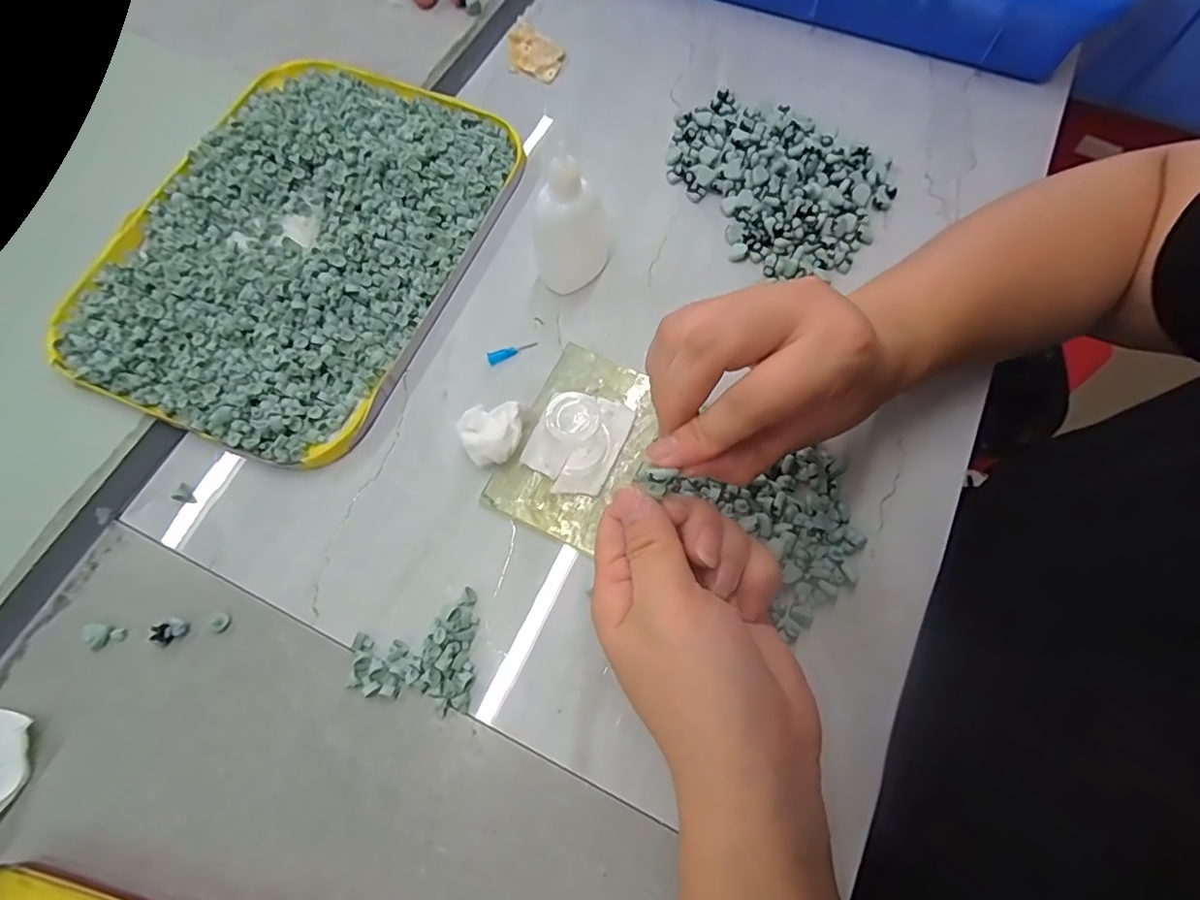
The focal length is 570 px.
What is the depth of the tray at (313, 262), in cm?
35.4
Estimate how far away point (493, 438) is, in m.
0.295
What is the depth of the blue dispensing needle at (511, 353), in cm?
33.2
